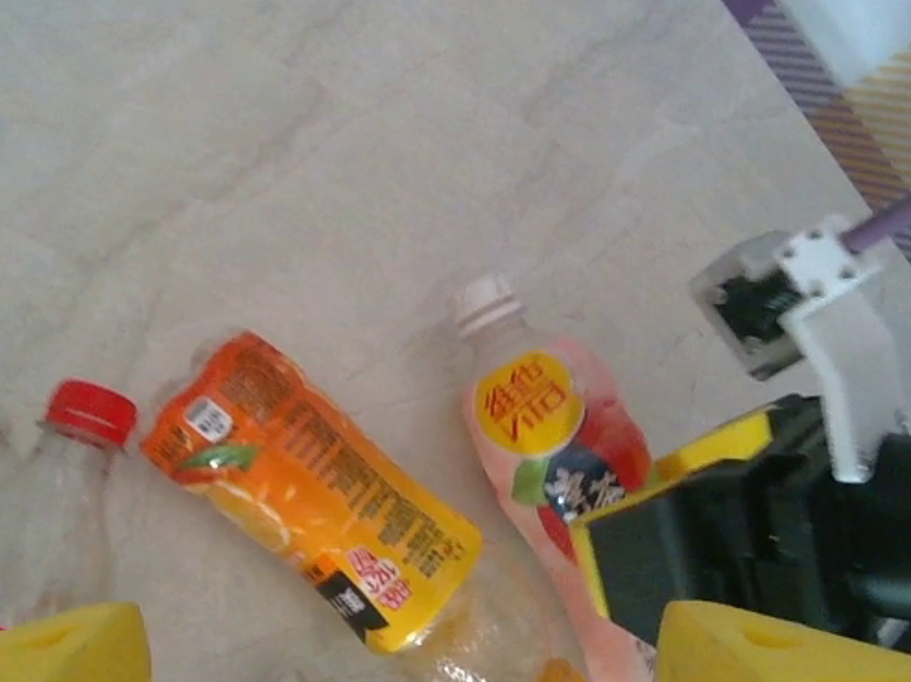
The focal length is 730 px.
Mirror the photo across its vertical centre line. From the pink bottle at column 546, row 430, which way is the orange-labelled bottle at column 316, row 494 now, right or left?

right

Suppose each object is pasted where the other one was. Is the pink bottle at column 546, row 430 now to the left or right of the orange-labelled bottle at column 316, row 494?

left

